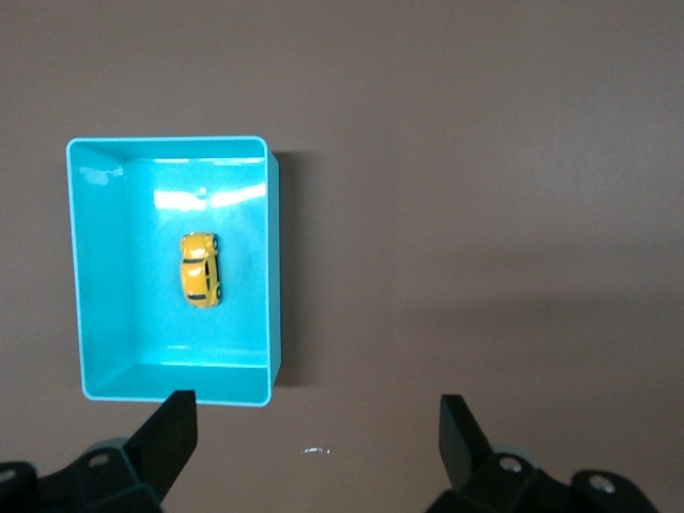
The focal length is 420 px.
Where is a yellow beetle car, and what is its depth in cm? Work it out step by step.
Position in the image: (200, 282)
Opposite edges: (197, 232), (202, 307)
Size in pixels = √((202 - 197)² + (307 - 232)²) = 75 px
Actual size ≈ 10.4 cm
Depth = focal length · actual size / size in pixels = 420 · 10.4 / 75 = 58.2 cm
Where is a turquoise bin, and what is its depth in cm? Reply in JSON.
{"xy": [141, 191], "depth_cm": 58.6}
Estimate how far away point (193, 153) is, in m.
0.541
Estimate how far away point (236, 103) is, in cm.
56.0
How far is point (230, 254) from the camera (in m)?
0.590
